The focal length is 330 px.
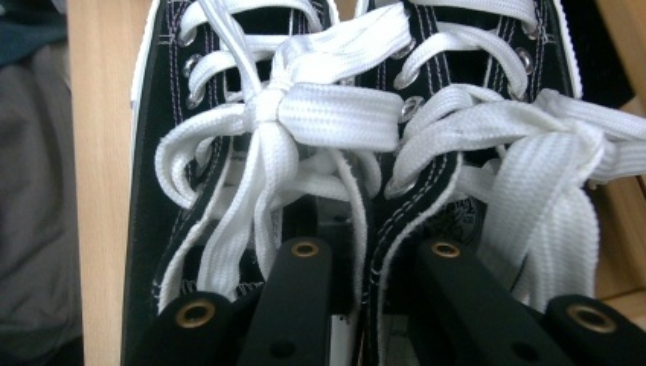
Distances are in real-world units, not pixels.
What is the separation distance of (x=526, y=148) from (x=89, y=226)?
30.2 centimetres

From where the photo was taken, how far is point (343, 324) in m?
0.083

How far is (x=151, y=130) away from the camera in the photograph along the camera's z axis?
0.115 meters

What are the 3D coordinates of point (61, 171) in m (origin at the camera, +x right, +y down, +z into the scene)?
(-0.268, -0.011, 0.337)

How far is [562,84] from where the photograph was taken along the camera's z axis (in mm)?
114

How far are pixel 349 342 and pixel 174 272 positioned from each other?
0.052 metres

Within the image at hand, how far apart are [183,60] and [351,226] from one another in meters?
0.089

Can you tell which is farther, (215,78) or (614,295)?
(614,295)

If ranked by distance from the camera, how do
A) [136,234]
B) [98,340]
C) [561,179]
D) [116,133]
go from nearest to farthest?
[561,179] < [136,234] < [98,340] < [116,133]

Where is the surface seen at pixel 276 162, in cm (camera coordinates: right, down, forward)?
(-1.1, -0.5, 8.0)

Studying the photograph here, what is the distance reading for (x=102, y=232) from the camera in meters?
0.263

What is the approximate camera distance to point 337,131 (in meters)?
0.079

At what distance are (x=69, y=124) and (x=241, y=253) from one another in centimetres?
35.4

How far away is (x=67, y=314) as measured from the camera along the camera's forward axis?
33.1cm

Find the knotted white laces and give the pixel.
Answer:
(320, 115)

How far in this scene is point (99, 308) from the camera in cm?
25.2

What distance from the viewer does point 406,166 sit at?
87 millimetres

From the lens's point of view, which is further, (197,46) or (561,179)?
(197,46)
